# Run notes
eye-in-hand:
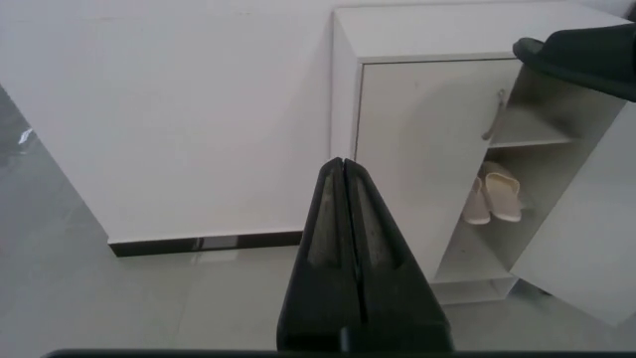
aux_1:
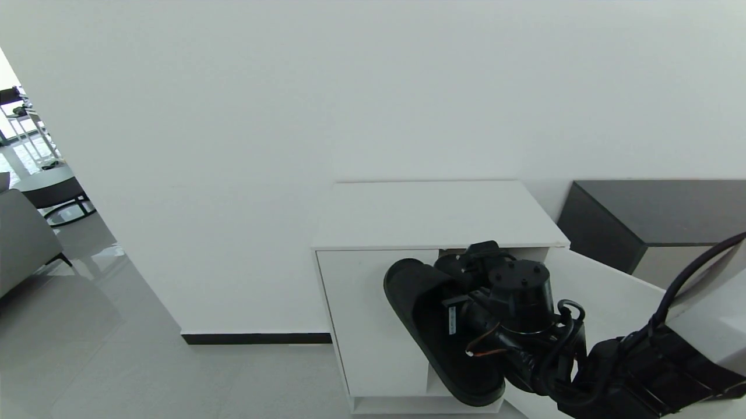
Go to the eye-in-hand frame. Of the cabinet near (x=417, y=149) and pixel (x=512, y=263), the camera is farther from pixel (x=512, y=263).
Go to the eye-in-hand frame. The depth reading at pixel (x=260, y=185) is 1.07 metres.
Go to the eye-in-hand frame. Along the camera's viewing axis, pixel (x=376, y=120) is 0.60 metres out.
